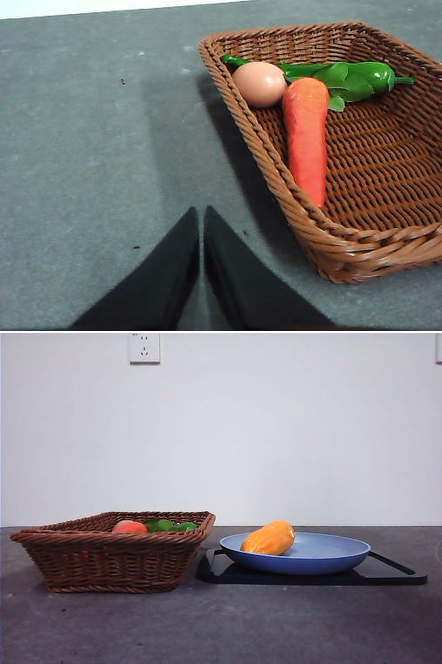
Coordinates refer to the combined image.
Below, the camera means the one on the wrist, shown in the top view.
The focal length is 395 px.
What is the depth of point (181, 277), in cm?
8.5
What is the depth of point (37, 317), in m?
0.225
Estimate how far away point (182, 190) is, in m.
0.312
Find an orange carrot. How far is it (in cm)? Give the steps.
Pixel: (308, 138)
Opposite edges: (288, 141), (325, 143)
Size in pixels = √((325 - 288)² + (143 - 141)²) = 37 px
Physical size ≈ 2.8 cm
Distance = focal length × physical size / size in pixels = 395 × 2.8 / 37 = 29.9 cm
